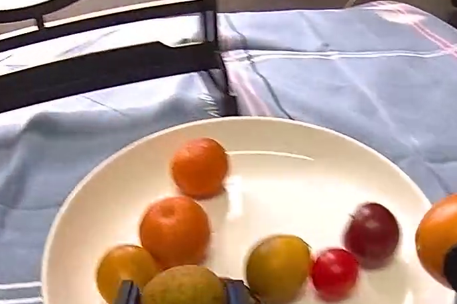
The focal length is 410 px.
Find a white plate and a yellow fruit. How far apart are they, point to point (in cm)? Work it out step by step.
White plate: pixel (298, 177), depth: about 30.9 cm
Yellow fruit: pixel (121, 264), depth: about 22.3 cm
Offset across the image: about 13.5 cm
Depth offset = 30.9 - 22.3 = 8.6 cm
Straight-line distance = sqrt(offset across the image^2 + depth offset^2) = sqrt(13.5^2 + 8.6^2) = 16.0 cm
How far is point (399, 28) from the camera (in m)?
0.551
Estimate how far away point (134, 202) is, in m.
0.300
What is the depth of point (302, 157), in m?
0.315
